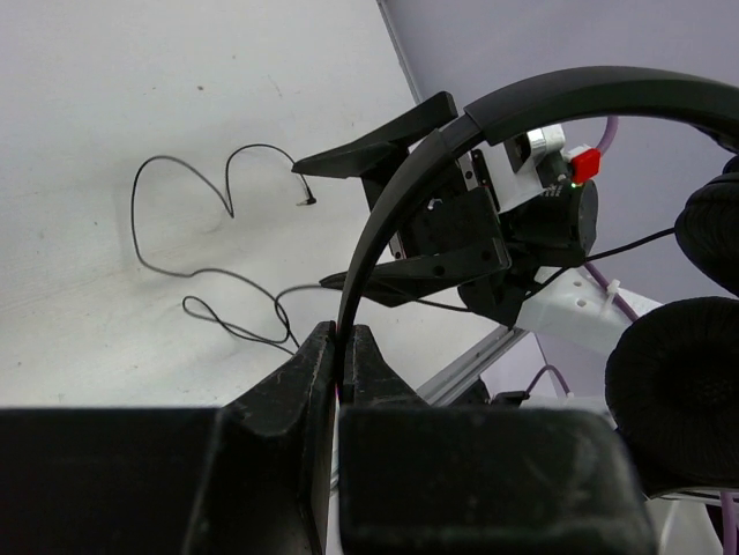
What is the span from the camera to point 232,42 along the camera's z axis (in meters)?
0.59

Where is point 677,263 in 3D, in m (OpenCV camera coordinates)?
(0.474, -0.028, 0.672)

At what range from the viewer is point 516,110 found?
0.10 meters

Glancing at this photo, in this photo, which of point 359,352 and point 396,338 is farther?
point 396,338

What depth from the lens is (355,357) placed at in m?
0.11

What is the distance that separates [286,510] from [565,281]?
0.40 metres

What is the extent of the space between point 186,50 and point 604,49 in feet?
1.87

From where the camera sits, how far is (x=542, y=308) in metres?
0.41

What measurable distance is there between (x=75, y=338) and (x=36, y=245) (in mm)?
93

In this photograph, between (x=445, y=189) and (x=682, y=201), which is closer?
(x=445, y=189)

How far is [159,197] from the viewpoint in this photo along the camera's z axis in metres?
0.50

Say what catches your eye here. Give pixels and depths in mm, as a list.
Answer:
- thin headband (393, 208): 109 mm
- padded earcups (681, 405): 156 mm

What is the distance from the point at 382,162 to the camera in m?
0.36

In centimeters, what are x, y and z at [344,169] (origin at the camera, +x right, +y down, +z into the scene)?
(-1.2, -8.6, 34.8)

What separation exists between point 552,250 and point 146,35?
19.85 inches

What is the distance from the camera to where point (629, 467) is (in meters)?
0.03

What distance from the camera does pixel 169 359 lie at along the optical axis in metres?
0.47

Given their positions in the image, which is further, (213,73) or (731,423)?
(213,73)
